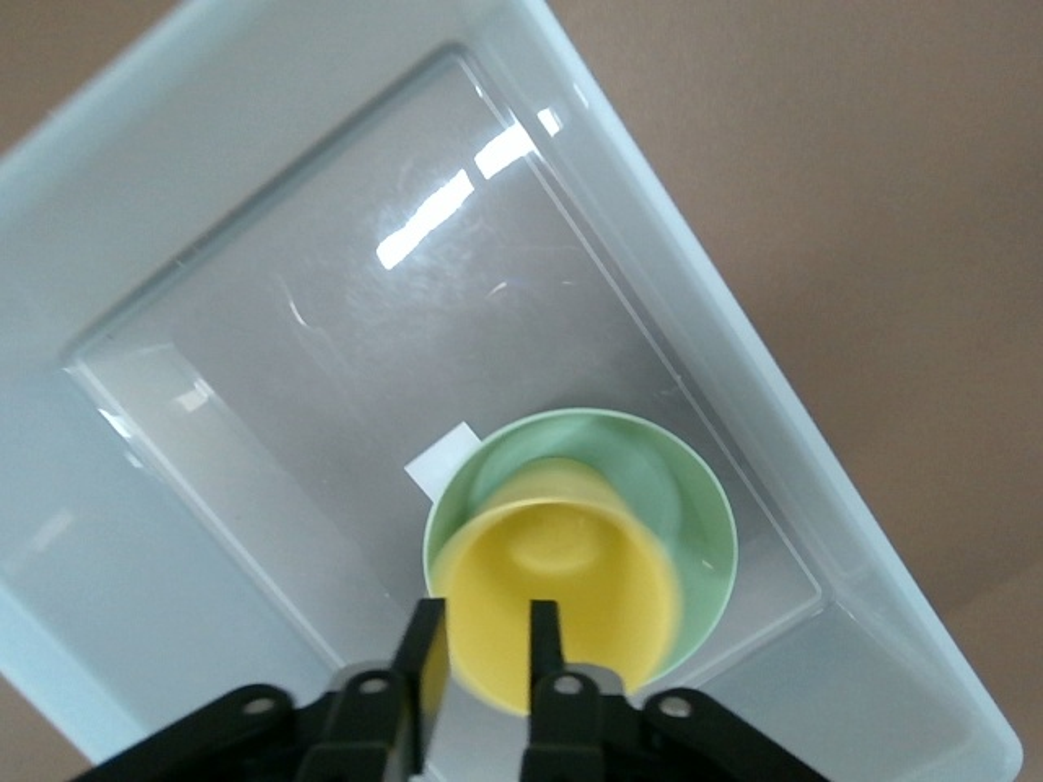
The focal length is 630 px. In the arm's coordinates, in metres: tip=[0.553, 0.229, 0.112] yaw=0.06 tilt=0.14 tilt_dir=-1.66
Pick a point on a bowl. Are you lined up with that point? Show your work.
Bowl: pixel (695, 522)
Spot straight below the gripper: (505, 498)
Error right in the picture ≈ 0.077 m
Error up in the picture ≈ -0.014 m
Picture right, in the arm's axes = (cos(yaw), sin(yaw)) = (cos(0.06), sin(0.06)) = (0.998, 0.060)
Picture up, in the arm's axes = (-sin(yaw), cos(yaw)) = (-0.060, 0.998)
Move = error right × picture right + error up × picture up = 0.077 × (0.998, 0.060) + (-0.014) × (-0.060, 0.998) = (0.078, -0.009) m
Goal = tip + move = (0.553, 0.229) + (0.078, -0.009) = (0.631, 0.220) m
Distance to move = √(0.078² + (-0.009)²) = 0.079 m
Lined up (within 0.02 m)? 0.079 ≥ 0.02, so no
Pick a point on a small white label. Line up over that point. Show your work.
Small white label: pixel (435, 460)
Spot straight below the gripper: (505, 498)
Error right in the picture ≈ -0.032 m
Error up in the picture ≈ 0.009 m
Picture right, in the arm's axes = (cos(yaw), sin(yaw)) = (cos(0.06), sin(0.06)) = (0.998, 0.060)
Picture up, in the arm's axes = (-sin(yaw), cos(yaw)) = (-0.060, 0.998)
Move = error right × picture right + error up × picture up = -0.032 × (0.998, 0.060) + 0.009 × (-0.060, 0.998) = (-0.032, 0.007) m
Goal = tip + move = (0.553, 0.229) + (-0.032, 0.007) = (0.521, 0.236) m
Distance to move = √((-0.032)² + 0.007²) = 0.033 m
Lined up before moving (within 0.02 m)? 0.033 ≥ 0.02, so no
